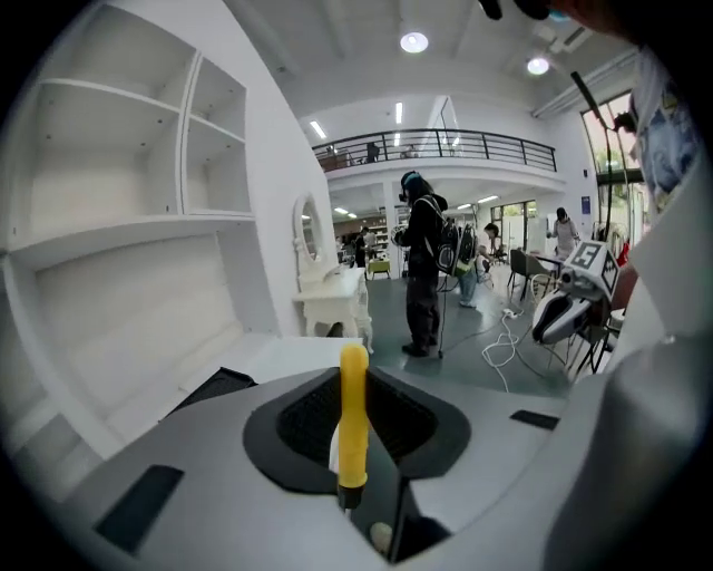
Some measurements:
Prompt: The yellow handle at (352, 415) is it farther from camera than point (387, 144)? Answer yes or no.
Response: no

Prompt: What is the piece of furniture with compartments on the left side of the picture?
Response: It is a white shelving unit.

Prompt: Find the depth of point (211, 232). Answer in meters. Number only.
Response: 0.5

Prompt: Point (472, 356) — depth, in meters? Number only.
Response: 1.4

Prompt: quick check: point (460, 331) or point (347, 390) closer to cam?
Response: point (347, 390)

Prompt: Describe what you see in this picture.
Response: Your gripper is in the foreground with a yellow-handled tool, in a bright two-level room with white shelves, a white dressing table, chairs, cables on the floor and several people.

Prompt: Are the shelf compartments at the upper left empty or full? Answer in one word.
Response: Empty

